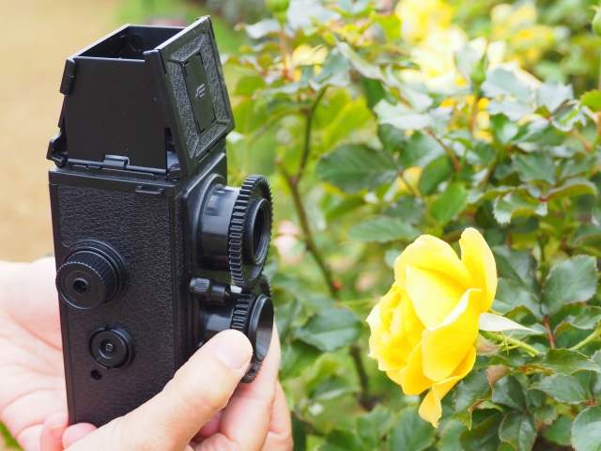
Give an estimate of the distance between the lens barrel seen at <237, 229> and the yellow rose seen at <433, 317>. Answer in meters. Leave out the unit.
0.084
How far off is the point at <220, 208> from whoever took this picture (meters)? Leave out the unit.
0.367
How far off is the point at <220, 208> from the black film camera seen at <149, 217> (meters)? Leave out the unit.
0.028
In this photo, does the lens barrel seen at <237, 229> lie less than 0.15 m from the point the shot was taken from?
no
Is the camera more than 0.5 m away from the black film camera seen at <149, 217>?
no
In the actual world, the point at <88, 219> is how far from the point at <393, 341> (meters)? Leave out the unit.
0.123
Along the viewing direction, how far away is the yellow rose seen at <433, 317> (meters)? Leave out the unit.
0.323
